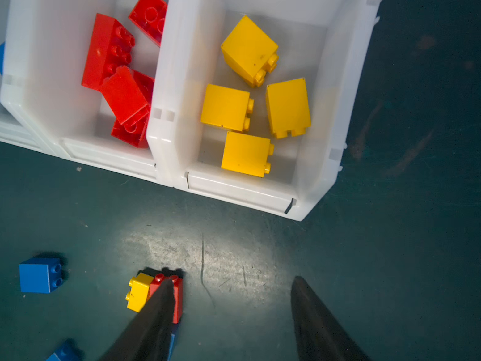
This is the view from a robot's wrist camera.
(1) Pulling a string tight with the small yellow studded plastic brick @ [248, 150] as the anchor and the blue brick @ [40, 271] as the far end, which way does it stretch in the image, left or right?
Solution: left
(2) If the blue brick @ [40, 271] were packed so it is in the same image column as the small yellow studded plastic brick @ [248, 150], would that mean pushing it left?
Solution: no
